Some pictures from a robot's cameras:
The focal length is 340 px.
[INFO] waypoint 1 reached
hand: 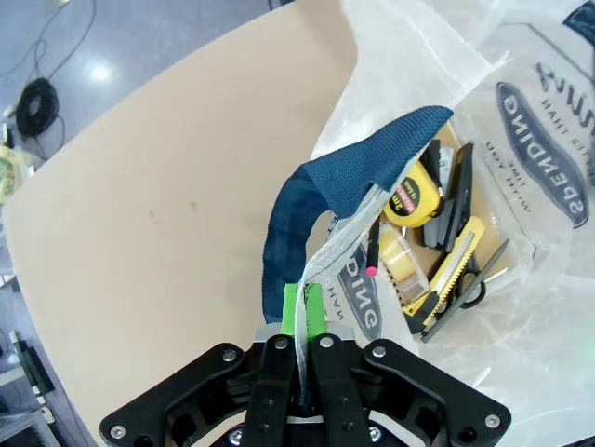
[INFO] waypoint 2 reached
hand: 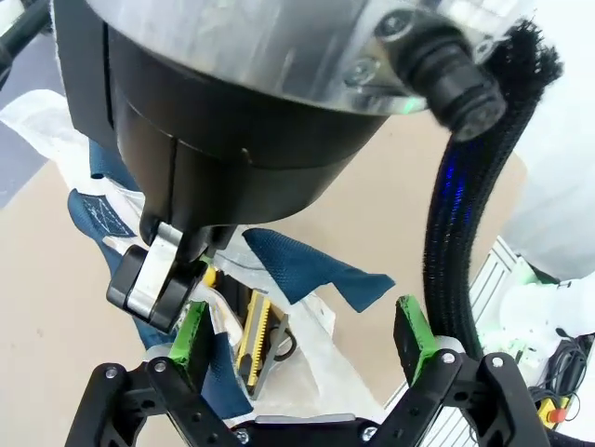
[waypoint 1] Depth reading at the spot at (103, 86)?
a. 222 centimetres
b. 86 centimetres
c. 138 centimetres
c.
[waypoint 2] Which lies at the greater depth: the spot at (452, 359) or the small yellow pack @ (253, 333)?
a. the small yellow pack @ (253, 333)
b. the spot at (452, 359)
a.
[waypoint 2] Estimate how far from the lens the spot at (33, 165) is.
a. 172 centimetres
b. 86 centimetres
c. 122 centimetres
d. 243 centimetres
c.
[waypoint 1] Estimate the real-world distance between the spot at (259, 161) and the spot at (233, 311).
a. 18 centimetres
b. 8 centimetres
a.
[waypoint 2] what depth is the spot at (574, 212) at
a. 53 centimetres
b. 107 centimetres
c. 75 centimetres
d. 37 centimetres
b.
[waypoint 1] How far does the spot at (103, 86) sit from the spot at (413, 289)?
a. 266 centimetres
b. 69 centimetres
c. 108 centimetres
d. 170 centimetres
d.
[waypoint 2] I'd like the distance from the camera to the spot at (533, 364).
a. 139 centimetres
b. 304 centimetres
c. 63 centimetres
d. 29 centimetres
c.
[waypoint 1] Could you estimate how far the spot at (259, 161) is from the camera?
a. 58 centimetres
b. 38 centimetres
b.
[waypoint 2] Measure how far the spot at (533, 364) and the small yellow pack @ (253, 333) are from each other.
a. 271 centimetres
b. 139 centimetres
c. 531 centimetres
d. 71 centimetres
d.
